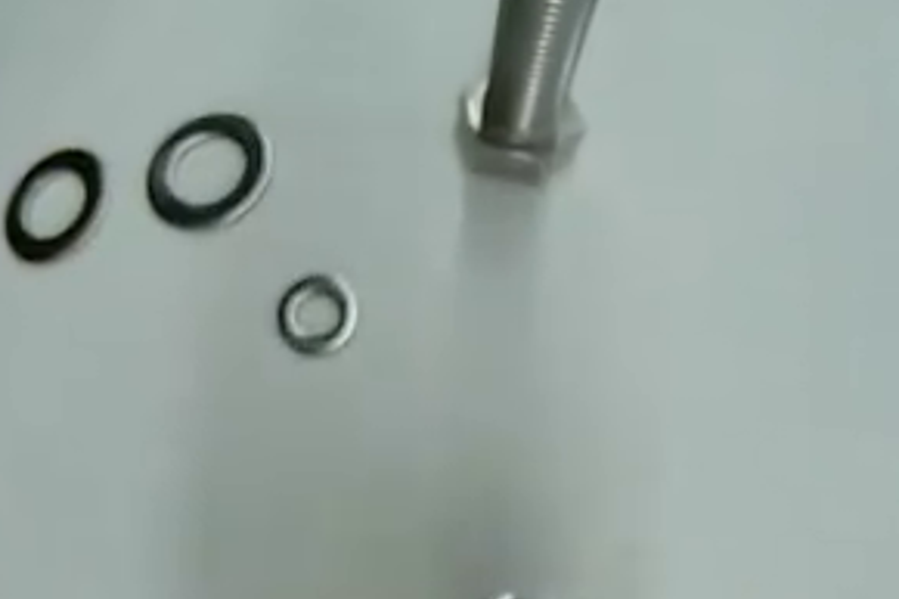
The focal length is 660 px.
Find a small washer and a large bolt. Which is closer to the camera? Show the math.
Small washer: pixel (311, 311), depth: about 15.1 cm
Large bolt: pixel (537, 45), depth: about 12.4 cm
Depths: 12.4 < 15.1
Closer to the camera: large bolt
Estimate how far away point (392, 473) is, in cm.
14.3
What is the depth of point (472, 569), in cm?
13.9
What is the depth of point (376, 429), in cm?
14.5
